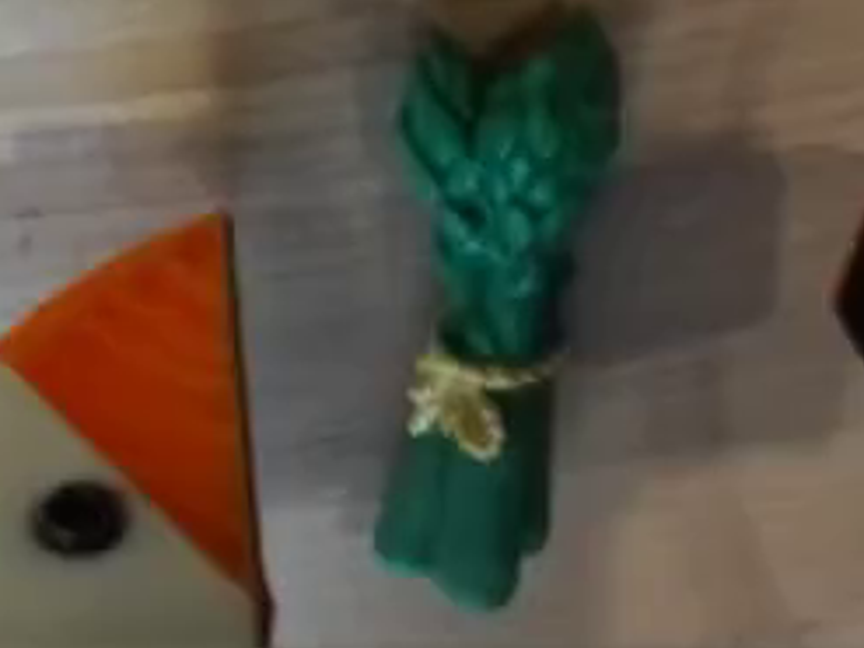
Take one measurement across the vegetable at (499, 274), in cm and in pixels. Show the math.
Physical size: about 9.6 cm
Endpoints: (483, 608), (512, 34)
Apparent size = sqrt((512 - 483)^2 + (608 - 34)^2) = 575 px
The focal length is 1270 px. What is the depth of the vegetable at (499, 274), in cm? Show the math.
Distance = focal length * physical size / apparent size = 1270 * 9.6 / 575 = 21.2 cm
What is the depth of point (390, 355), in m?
0.223
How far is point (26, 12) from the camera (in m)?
0.193
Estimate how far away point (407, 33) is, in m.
0.200
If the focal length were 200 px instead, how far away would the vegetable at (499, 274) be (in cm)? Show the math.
Distance = focal length * physical size / apparent size = 200 * 9.6 / 575 = 3.3 cm
